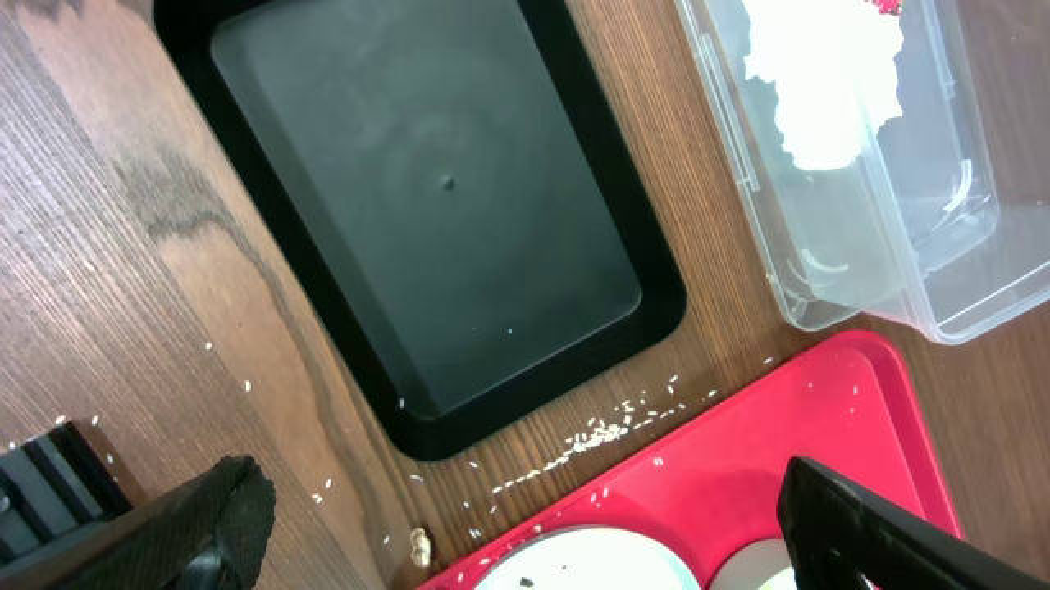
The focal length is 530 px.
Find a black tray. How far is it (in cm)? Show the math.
Location: (420, 138)
Edges: (278, 242), (591, 69)
Size in pixels = sqrt((591 - 278)^2 + (242 - 69)^2) = 358 px
True size ≈ 20.7 cm
Depth = focal length * true size / size in pixels = 530 * 20.7 / 358 = 30.6 cm
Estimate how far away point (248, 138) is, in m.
0.29
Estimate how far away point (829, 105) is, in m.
0.27
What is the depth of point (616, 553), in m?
0.36
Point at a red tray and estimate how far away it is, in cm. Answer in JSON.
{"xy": [829, 410], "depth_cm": 38.9}
